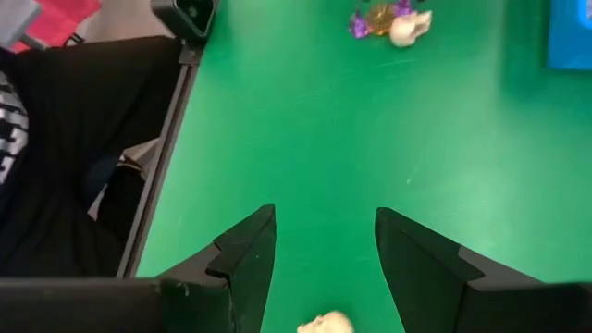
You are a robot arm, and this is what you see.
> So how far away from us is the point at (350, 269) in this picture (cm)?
The camera is 20.0 cm from the point at (350, 269).
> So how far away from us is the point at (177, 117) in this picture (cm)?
The camera is 27.3 cm from the point at (177, 117).
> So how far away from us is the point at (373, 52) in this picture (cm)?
The camera is 24.5 cm from the point at (373, 52).
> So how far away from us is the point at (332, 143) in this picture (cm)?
The camera is 23.0 cm from the point at (332, 143).
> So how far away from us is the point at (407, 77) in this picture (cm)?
The camera is 23.2 cm from the point at (407, 77).
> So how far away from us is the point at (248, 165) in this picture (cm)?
The camera is 24.1 cm from the point at (248, 165).
